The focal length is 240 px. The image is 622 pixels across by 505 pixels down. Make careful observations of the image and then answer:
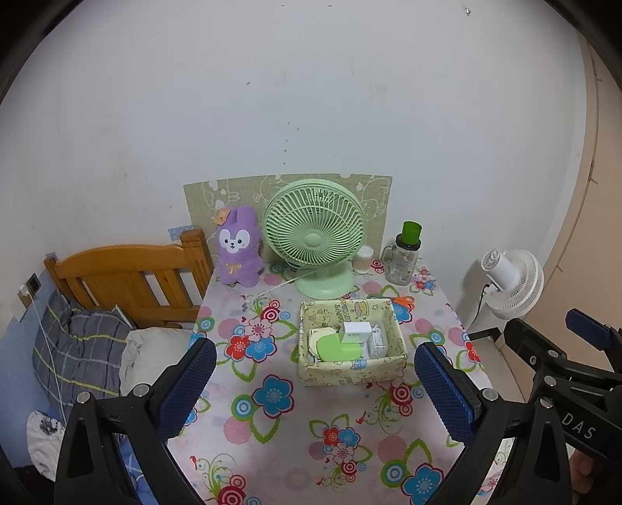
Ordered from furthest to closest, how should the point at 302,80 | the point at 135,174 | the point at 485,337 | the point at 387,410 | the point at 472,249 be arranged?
the point at 485,337
the point at 472,249
the point at 135,174
the point at 302,80
the point at 387,410

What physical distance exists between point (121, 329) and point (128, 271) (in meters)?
0.26

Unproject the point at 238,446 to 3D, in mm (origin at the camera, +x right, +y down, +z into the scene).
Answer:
(-137, 318, 336)

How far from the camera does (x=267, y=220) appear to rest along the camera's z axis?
1.563 ft

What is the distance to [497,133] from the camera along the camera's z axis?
511 mm

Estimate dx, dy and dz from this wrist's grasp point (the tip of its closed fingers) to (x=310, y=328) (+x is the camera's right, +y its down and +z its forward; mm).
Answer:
(-8, 96, 406)

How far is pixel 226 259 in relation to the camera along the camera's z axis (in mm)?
624

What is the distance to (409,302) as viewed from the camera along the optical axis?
62.4 cm

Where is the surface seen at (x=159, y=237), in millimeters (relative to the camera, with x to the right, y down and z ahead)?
(-504, -111, 662)

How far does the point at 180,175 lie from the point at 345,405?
69.6cm

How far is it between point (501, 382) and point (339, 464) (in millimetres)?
1382

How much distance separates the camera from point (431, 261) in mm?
823

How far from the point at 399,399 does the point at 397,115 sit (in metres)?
0.68

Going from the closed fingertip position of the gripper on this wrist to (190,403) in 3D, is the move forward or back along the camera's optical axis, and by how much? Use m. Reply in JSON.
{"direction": "back", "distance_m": 0.053}

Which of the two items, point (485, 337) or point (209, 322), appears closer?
point (209, 322)

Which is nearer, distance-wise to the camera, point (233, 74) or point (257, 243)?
point (233, 74)

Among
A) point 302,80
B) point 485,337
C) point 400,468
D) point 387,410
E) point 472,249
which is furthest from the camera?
point 485,337

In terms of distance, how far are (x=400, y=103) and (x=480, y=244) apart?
63.3 centimetres

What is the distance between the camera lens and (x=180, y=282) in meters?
0.76

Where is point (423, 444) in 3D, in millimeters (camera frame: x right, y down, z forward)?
(205, 324, 327)

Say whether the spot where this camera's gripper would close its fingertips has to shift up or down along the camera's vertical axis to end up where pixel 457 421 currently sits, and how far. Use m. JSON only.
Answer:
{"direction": "down", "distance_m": 0.019}

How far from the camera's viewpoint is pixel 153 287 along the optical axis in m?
0.77

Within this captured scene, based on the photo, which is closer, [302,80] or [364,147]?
[302,80]

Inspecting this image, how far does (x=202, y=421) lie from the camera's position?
36.5cm

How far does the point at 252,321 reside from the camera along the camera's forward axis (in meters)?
0.57

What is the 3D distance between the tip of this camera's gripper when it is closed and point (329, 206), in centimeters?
33.7

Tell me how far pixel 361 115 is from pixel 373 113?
1.36 inches
